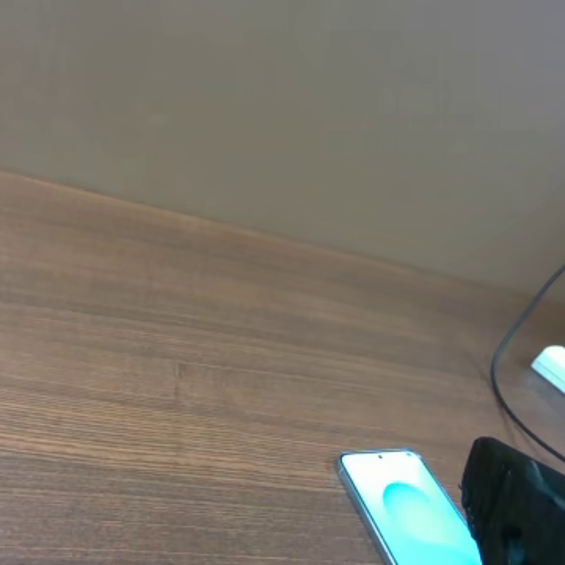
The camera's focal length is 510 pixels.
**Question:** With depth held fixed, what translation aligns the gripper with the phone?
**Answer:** 119 mm right / 197 mm down.

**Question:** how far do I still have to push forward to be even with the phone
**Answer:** Roughly 148 mm.

